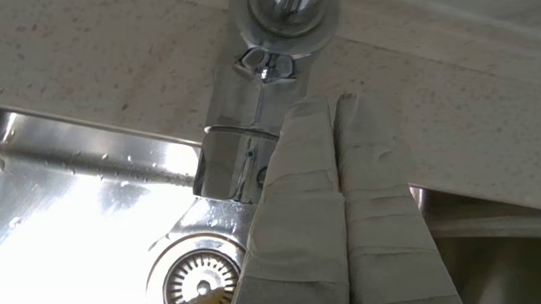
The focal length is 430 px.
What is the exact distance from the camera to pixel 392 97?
28.1cm

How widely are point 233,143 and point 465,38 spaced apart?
16.3cm

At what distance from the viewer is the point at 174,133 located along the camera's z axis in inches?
9.83

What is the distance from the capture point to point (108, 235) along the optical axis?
1.464ft

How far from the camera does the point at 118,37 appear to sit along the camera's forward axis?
24.6 centimetres

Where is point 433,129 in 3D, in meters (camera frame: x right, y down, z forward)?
(0.106, -0.015, 0.281)

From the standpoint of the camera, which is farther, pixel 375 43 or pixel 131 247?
pixel 131 247

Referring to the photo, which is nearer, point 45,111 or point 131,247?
point 45,111

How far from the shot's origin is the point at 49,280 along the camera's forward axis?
1.429ft

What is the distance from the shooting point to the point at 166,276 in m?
0.448

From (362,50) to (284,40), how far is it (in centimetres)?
12.8

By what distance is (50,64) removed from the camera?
23.9cm

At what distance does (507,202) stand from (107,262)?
36.4cm

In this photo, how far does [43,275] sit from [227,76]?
0.347 metres

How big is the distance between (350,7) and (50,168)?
13.40 inches

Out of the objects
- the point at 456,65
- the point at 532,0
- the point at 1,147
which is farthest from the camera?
the point at 1,147

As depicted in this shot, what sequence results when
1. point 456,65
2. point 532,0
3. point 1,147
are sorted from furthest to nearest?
point 1,147, point 456,65, point 532,0

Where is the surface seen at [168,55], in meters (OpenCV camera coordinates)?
(-0.059, -0.055, 0.250)

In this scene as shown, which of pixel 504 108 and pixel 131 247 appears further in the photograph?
pixel 131 247

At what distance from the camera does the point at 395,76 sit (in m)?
0.283

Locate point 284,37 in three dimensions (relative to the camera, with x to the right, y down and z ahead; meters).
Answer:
(0.005, -0.045, 0.168)

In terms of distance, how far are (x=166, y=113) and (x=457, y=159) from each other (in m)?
0.186

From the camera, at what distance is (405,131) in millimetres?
279
